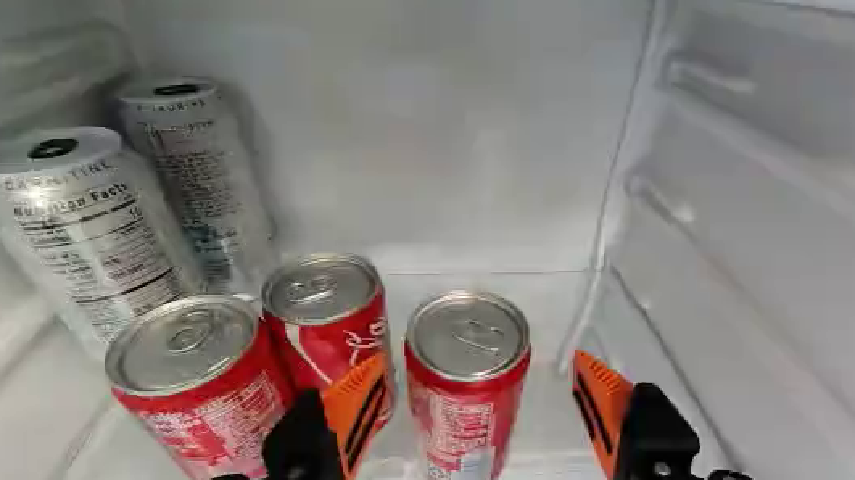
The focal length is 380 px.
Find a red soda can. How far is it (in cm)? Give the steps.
Position in the image: (324, 302)
Edges: (275, 339), (384, 292)
Size in the image = √((384 − 275)² + (339 − 292)²) = 119 px
Real size ≈ 5.3 cm
Depth = focal length × real size ÷ size in the image = 380 × 5.3 ÷ 119 = 16.9 cm
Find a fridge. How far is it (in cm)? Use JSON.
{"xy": [678, 124], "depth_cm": 28.5}
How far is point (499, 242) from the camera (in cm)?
38.0
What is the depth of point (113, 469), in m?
0.23
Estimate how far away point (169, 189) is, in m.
0.24
